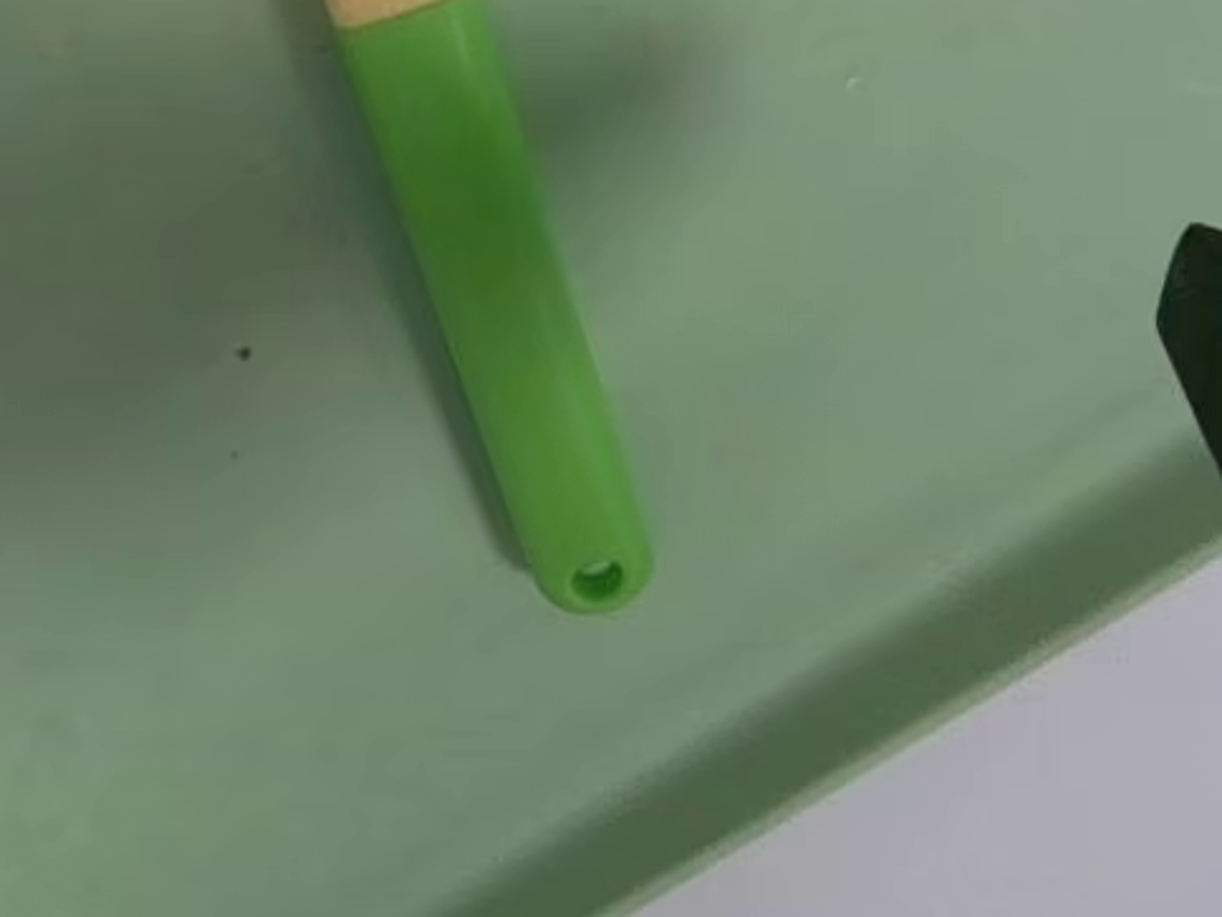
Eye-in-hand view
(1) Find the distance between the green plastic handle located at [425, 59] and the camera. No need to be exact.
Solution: Estimated at 16 centimeters.
